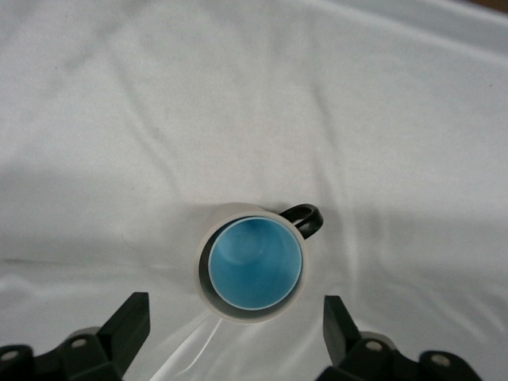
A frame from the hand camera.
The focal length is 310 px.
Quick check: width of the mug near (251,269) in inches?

3.4 inches

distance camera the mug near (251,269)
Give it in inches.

12.2 inches

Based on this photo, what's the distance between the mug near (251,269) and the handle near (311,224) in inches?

3.4 inches

